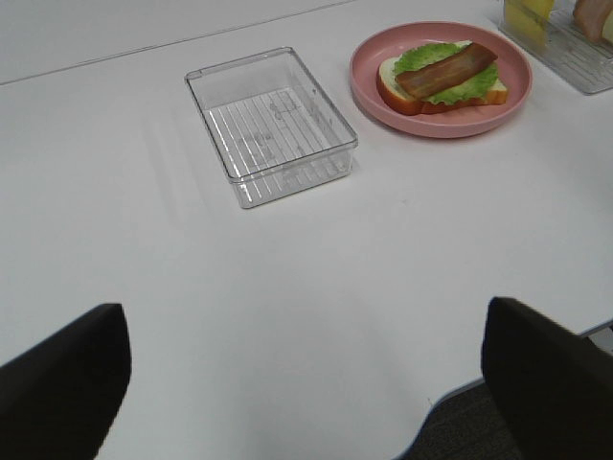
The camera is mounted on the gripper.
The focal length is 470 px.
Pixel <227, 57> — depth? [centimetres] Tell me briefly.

About 64.9 cm.

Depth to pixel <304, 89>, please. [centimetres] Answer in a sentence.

Pixel <304, 89> sits about 55.8 cm away.

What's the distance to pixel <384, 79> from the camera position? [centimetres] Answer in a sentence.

That's 56.3 cm.

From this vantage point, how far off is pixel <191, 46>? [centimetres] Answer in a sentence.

It's roughly 67.1 cm from the lens.

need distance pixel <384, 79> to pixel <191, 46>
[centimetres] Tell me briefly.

Close to 28.7 cm.

